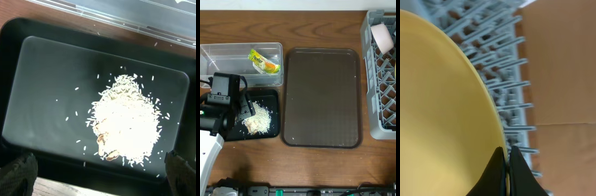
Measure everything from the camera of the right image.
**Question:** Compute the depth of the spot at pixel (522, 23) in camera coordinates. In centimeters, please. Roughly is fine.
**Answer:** 62 cm

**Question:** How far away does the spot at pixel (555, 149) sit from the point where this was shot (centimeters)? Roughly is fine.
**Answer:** 53 cm

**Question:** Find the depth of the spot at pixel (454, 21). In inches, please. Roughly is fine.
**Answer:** 16 in

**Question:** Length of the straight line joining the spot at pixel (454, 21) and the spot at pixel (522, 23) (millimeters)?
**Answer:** 304 mm

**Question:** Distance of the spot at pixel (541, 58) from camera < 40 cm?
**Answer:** No

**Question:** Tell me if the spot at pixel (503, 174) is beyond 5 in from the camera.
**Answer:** No

